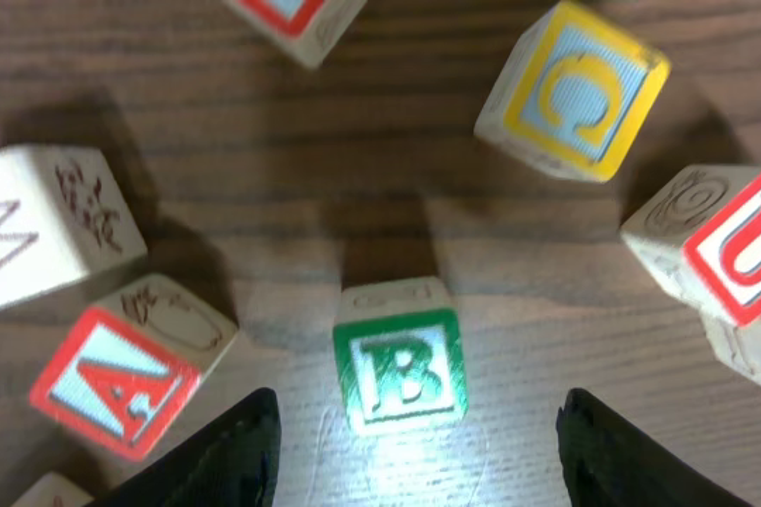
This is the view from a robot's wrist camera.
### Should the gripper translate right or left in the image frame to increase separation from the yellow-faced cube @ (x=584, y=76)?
left

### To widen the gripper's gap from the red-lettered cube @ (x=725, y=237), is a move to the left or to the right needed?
left

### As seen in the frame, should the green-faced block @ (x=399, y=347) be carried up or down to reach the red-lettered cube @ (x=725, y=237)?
up

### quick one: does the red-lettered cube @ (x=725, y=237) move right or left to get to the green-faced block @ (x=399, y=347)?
left

